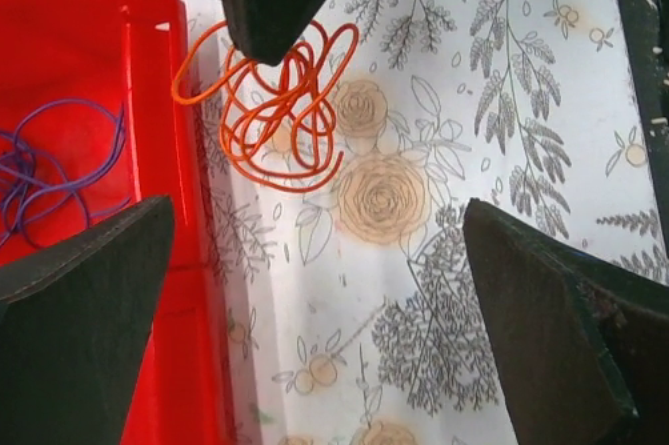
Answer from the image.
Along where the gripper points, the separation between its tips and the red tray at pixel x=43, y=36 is 104 millimetres.
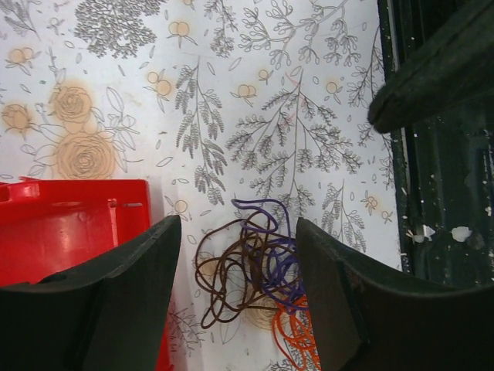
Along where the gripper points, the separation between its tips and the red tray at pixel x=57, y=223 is 34 millimetres.
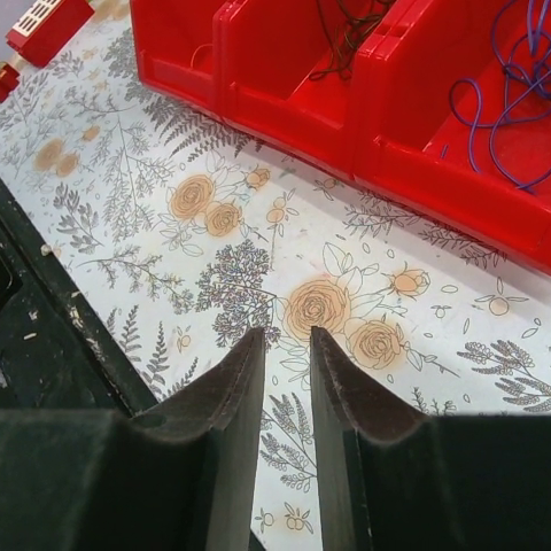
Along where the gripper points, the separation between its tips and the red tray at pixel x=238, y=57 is 219 millimetres.
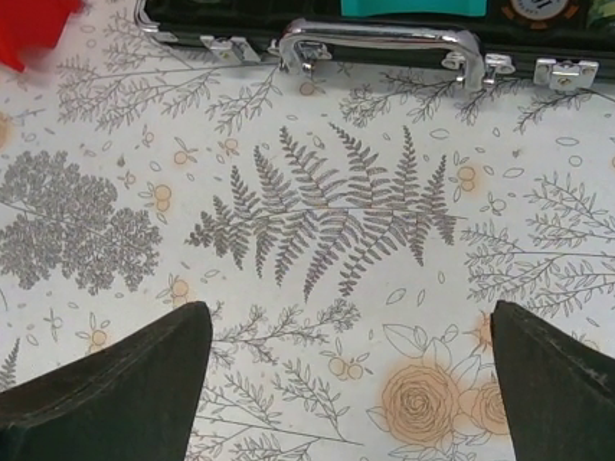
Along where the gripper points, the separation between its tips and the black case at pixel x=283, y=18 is 203 millimetres.
